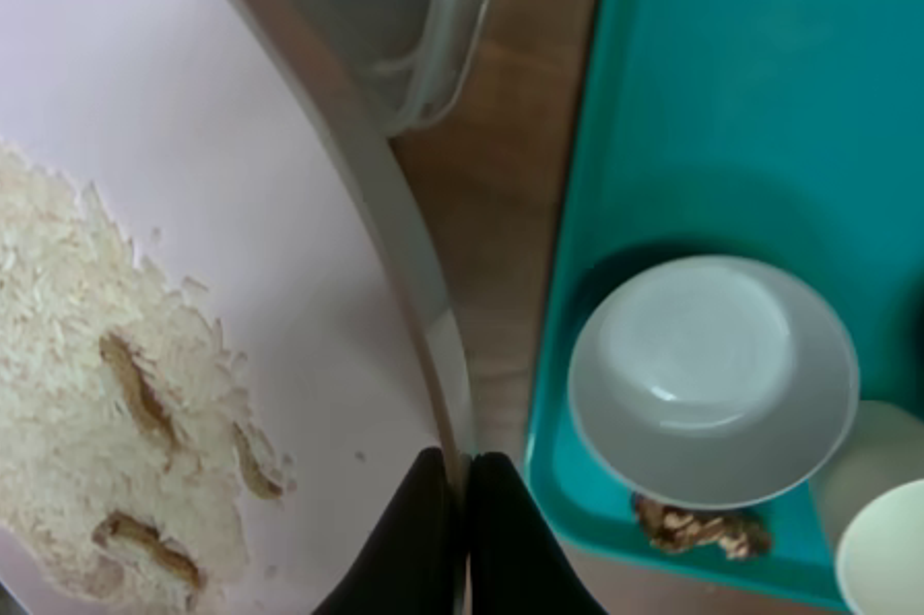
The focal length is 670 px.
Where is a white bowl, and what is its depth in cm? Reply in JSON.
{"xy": [716, 378], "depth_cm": 33.2}
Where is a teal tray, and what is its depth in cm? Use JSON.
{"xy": [848, 13], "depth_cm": 28.6}
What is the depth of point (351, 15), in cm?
32.5
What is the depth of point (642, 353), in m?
0.34
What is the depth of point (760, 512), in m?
0.35
